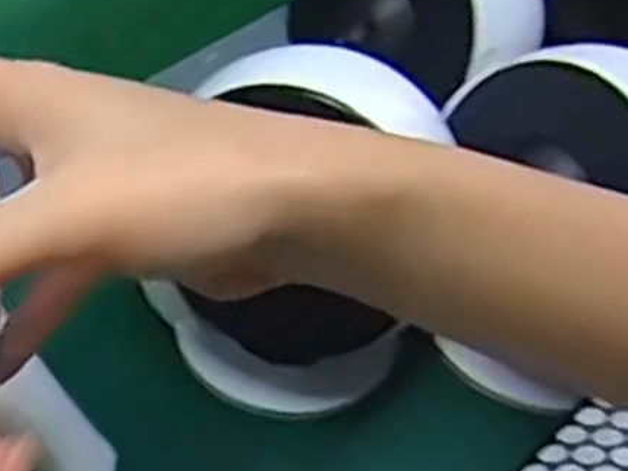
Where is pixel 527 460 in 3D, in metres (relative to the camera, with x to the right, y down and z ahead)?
(0.067, 0.072, 0.369)

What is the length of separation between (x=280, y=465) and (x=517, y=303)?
0.173 m

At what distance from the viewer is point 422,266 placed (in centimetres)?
24.7

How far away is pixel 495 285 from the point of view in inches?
9.79

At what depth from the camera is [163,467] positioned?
403 mm

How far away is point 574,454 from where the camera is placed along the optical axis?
14.31 inches

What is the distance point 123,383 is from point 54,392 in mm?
60

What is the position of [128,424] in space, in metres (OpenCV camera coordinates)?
(-0.071, 0.072, 0.404)

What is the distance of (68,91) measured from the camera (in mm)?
231

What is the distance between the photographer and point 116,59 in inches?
69.76

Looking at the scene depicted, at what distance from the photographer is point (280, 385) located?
0.400 metres

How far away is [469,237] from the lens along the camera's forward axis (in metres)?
0.241

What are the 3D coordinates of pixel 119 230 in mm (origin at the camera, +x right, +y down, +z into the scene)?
(-37, -1, 198)

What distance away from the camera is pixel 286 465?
39.7cm
